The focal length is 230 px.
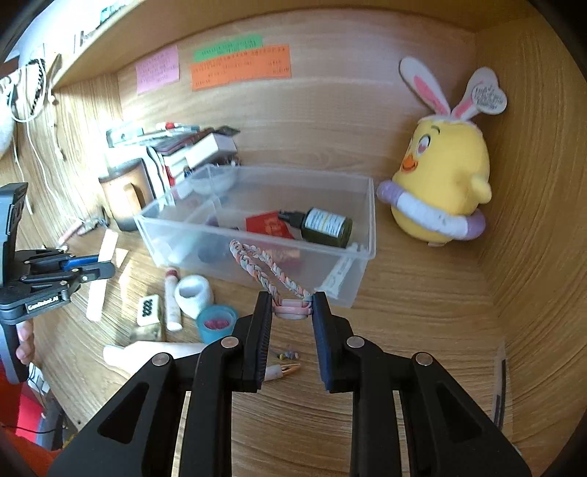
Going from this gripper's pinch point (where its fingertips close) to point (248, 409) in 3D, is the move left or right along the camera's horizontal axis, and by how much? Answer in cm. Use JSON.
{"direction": "left", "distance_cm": 3.2}

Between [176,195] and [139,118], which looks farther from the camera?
[139,118]

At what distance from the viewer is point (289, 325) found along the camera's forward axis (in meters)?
0.201

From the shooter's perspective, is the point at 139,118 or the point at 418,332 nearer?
the point at 418,332

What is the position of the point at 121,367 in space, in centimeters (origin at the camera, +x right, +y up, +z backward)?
(-16.4, -12.1, -15.2)

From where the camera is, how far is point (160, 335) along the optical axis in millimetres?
177

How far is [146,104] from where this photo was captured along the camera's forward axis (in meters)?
0.388

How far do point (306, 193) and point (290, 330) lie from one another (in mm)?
192

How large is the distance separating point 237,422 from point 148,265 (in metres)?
0.235

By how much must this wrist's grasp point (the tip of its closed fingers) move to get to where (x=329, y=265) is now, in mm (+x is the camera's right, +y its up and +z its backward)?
(31, 19, -51)

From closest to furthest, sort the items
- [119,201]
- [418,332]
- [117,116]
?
1. [418,332]
2. [119,201]
3. [117,116]

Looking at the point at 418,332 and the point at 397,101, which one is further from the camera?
the point at 397,101

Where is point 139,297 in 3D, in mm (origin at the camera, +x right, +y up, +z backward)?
(-181, -65, -225)

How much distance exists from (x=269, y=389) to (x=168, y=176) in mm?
384

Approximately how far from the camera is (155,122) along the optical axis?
0.415m

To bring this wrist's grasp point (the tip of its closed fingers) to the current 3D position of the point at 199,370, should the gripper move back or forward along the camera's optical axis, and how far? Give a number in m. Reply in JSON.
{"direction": "back", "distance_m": 0.071}

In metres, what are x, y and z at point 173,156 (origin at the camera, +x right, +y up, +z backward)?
(-0.210, 0.158, -0.353)

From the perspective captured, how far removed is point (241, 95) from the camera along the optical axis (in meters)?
0.345

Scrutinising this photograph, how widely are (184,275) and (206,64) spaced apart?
38.8 cm

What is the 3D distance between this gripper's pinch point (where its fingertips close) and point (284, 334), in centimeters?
7.8

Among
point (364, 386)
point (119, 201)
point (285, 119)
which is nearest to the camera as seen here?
point (364, 386)

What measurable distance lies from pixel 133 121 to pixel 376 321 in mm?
663

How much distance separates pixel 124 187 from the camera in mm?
278

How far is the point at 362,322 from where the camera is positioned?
197 millimetres

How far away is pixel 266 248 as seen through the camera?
0.613 feet

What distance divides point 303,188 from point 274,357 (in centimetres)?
22.3

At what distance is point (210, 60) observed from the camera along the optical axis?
1.005ft
